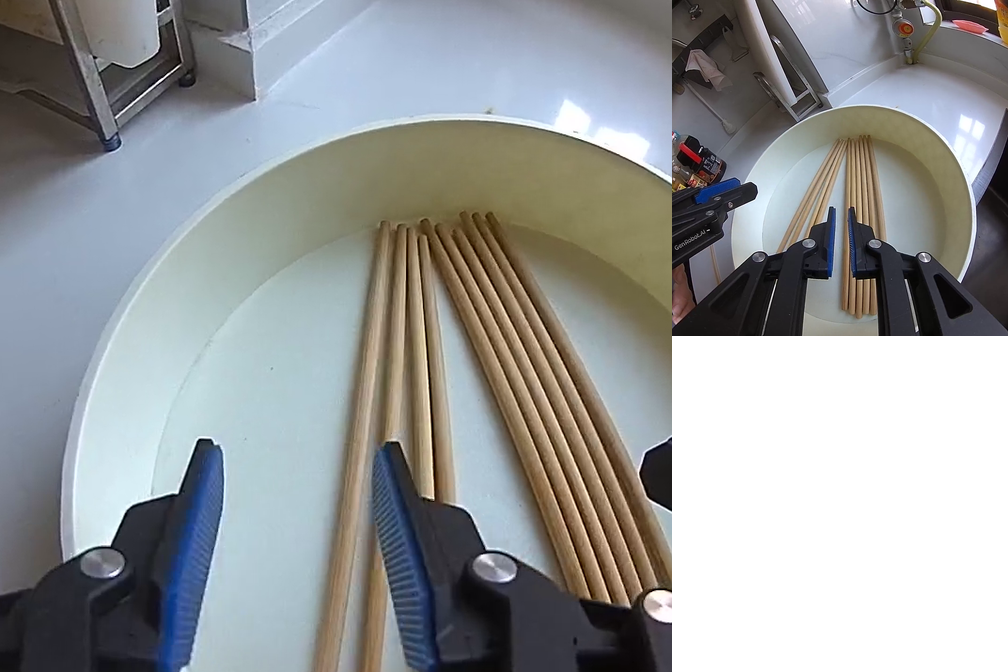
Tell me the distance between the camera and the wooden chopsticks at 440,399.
22.5 cm
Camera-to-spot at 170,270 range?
19.2 cm
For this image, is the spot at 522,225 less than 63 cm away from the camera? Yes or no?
yes
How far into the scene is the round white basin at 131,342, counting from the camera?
18.3 cm
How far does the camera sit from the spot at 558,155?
23.2 cm
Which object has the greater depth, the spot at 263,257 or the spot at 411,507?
the spot at 263,257
